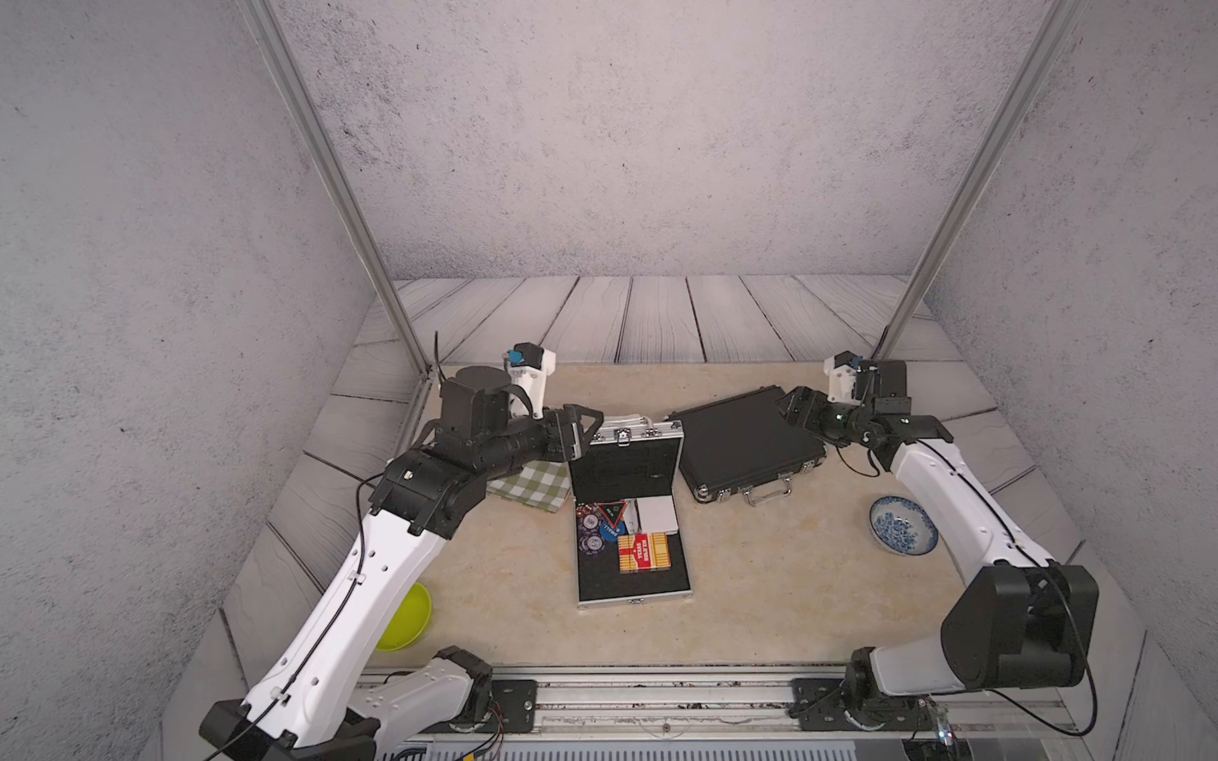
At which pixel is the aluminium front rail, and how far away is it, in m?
(649, 708), 0.757 m
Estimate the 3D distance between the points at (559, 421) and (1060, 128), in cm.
88.7
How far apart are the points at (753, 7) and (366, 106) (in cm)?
64.6
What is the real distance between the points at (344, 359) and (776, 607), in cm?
94.1
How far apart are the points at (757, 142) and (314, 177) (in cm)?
79.9
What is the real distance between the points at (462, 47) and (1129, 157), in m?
0.964
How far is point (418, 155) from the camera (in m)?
0.877
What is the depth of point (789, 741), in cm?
71.9
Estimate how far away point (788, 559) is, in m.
0.904
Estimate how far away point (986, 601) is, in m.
0.425
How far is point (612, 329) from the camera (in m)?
1.186
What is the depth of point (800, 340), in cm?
122.5
